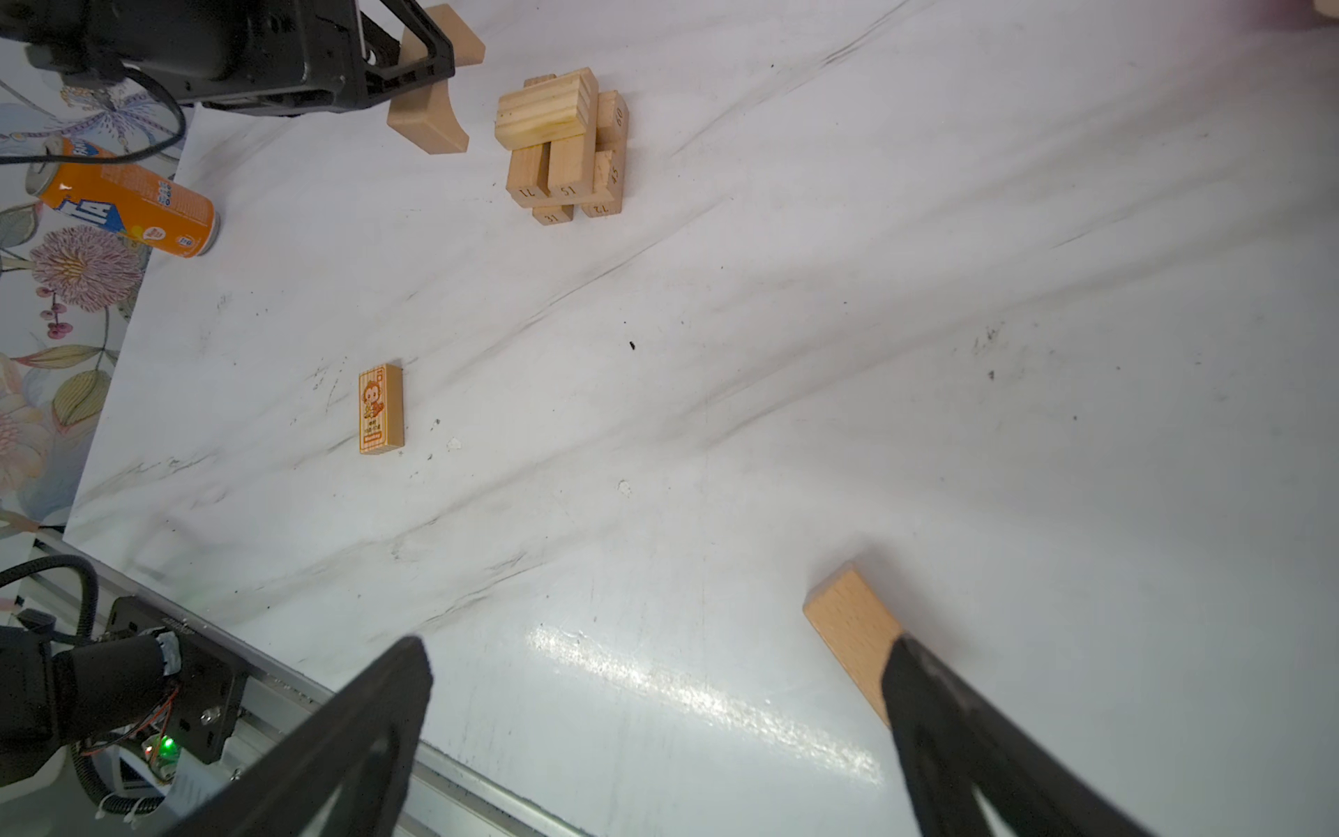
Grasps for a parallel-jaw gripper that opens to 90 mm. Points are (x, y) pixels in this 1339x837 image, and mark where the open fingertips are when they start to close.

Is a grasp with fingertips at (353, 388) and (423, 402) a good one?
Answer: Yes

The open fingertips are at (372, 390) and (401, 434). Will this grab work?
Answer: No

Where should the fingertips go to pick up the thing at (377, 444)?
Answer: [[354, 423], [421, 402]]

